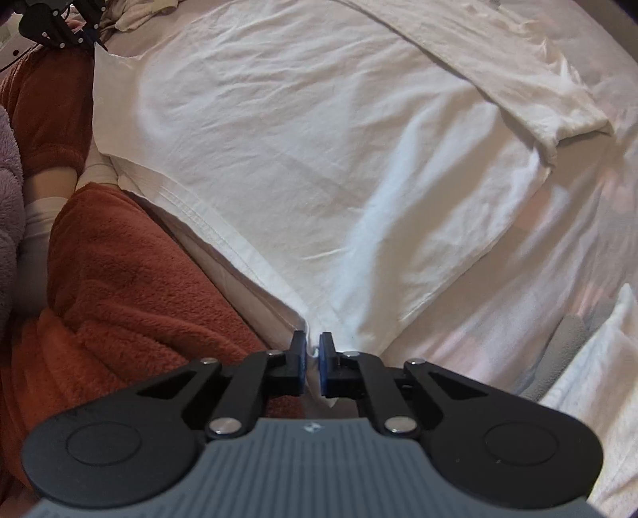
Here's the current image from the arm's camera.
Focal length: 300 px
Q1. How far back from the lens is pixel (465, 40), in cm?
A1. Pixel (465, 40) sits about 28.2cm away.

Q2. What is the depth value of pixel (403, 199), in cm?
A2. The camera is 23.8cm from pixel (403, 199).

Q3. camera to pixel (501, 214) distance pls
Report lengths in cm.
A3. The camera is 23.2cm from pixel (501, 214).

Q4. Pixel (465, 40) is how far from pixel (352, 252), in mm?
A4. My estimate is 350mm.

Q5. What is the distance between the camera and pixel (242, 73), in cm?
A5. Roughly 28.5cm from the viewpoint.

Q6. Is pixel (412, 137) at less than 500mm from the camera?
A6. Yes.

